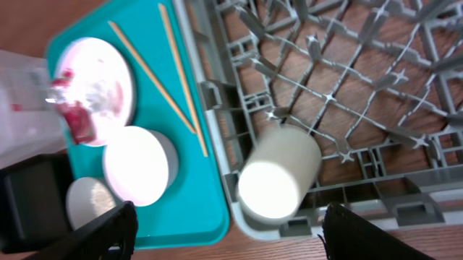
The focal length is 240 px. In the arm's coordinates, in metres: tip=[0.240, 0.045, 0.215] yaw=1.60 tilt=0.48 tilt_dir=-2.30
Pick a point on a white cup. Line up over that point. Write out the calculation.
White cup: pixel (280, 170)
Going straight down, the gripper lands at: (280, 153)
Offset right in the picture ≈ 0.003 m
Offset up in the picture ≈ -0.011 m
Picture right, in the arm's axes = (cos(yaw), sin(yaw)) = (cos(1.60), sin(1.60)) = (-0.029, 1.000)
Picture up, in the arm's axes = (-sin(yaw), cos(yaw)) = (-1.000, -0.029)
Move = offset right × picture right + offset up × picture up = 0.003 × (-0.029, 1.000) + (-0.011) × (-1.000, -0.029) = (0.011, 0.003) m
Target = tip + move = (0.240, 0.045) + (0.011, 0.003) = (0.251, 0.048) m
Length of the move = √(0.011² + 0.003²) = 0.011 m
Lined up already (within 0.02 m)? 0.011 < 0.02, so yes
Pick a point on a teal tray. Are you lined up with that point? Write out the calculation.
Teal tray: pixel (185, 220)
Going straight down, the gripper lands at: (280, 153)
Offset right in the picture ≈ -0.163 m
Offset up in the picture ≈ -0.142 m
Picture right, in the arm's axes = (cos(yaw), sin(yaw)) = (cos(1.60), sin(1.60)) = (-0.029, 1.000)
Picture up, in the arm's axes = (-sin(yaw), cos(yaw)) = (-1.000, -0.029)
Move = offset right × picture right + offset up × picture up = -0.163 × (-0.029, 1.000) + (-0.142) × (-1.000, -0.029) = (0.147, -0.159) m
Target = tip + move = (0.240, 0.045) + (0.147, -0.159) = (0.387, -0.114) m
Length of the move = √(0.147² + (-0.159)²) = 0.217 m
Lined up (within 0.02 m)? 0.217 ≥ 0.02, so no
